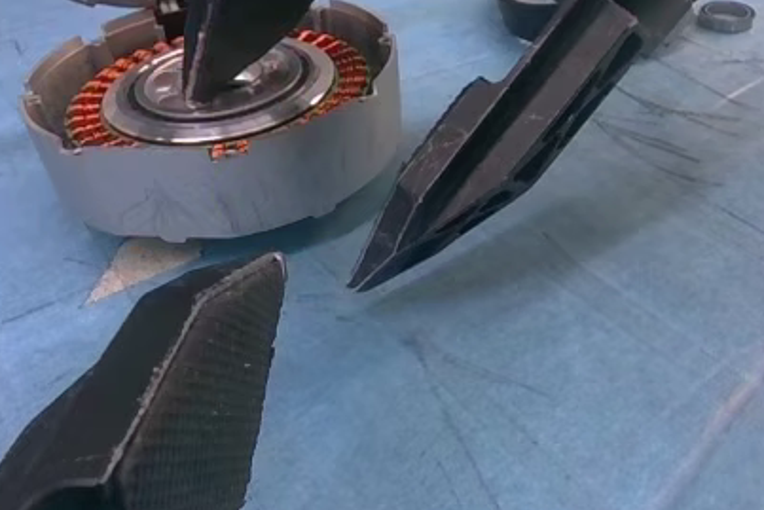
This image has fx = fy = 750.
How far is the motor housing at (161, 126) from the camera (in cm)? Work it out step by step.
Physical size ~ 8.6 cm
Opposite edges: (28, 135), (401, 112)
Size in the image = sqrt((401 - 28)**2 + (135 - 112)**2) = 374 px
Depth = focal length * physical size / size in the image = 750 * 8.6 / 374 = 17.2 cm
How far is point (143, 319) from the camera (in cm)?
7.7
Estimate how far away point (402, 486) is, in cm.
12.8
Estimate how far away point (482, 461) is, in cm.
13.1
